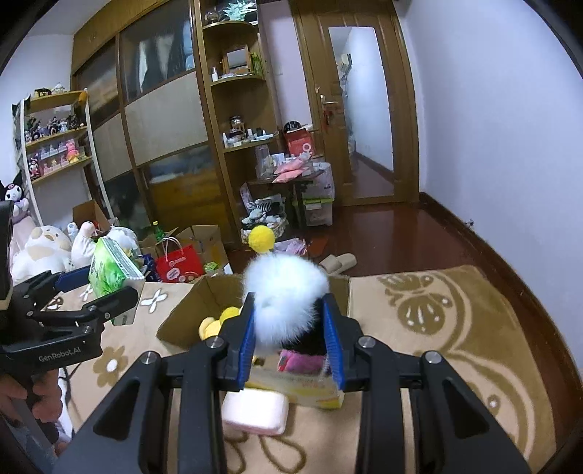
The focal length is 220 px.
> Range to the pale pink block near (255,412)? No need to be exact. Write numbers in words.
twenty centimetres
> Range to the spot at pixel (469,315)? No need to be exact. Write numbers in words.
twenty-nine centimetres
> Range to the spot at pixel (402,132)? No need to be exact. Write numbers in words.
one hundred fifty-eight centimetres
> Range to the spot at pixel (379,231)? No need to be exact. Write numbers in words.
one hundred fifty-four centimetres
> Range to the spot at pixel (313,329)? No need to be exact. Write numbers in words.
eleven centimetres
